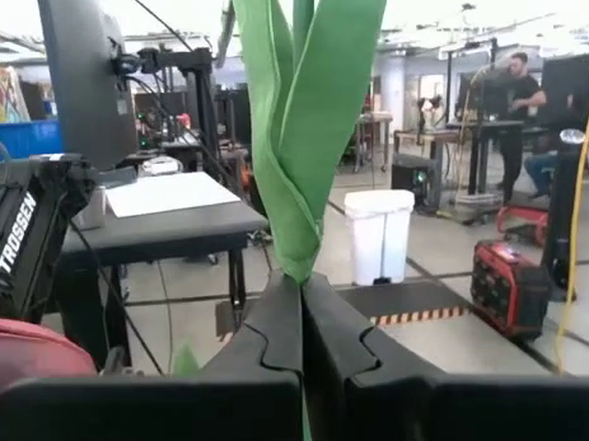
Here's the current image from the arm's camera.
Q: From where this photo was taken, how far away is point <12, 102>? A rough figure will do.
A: around 368 cm
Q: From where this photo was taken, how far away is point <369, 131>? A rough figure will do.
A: around 523 cm
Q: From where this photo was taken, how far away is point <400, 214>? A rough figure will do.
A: around 266 cm
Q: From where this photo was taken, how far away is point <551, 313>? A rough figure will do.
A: around 247 cm
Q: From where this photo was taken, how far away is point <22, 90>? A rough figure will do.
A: around 412 cm
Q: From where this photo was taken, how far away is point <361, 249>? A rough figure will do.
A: around 270 cm
